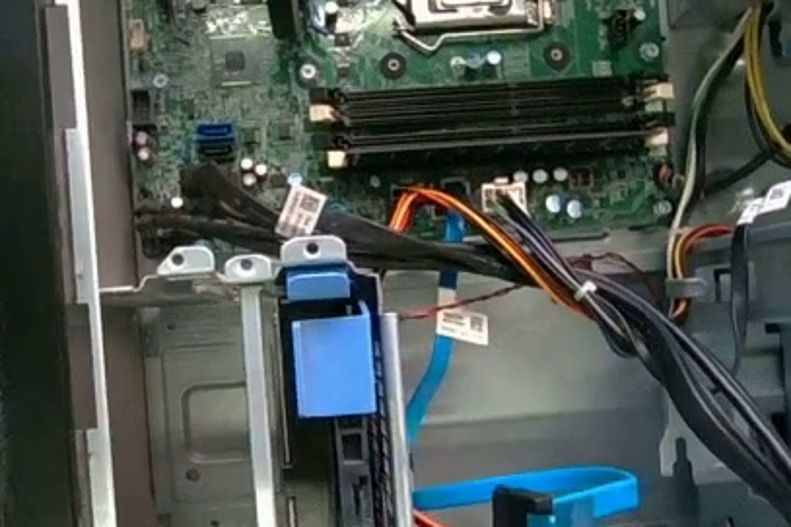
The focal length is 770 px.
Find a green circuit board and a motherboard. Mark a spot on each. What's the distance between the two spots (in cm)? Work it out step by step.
Green circuit board: pixel (206, 61), depth ~ 34.5 cm
Motherboard: pixel (362, 18), depth ~ 34.7 cm
Gap across the image ~ 7.3 cm
Depth gap = 34.7 - 34.5 = 0.2 cm
Distance = sqrt(gap across the image**2 + depth gap**2) = sqrt(7.3**2 + 0.2**2) = 7.3 cm
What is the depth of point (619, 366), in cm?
36.8
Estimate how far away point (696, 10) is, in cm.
34.4
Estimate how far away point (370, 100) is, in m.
0.339
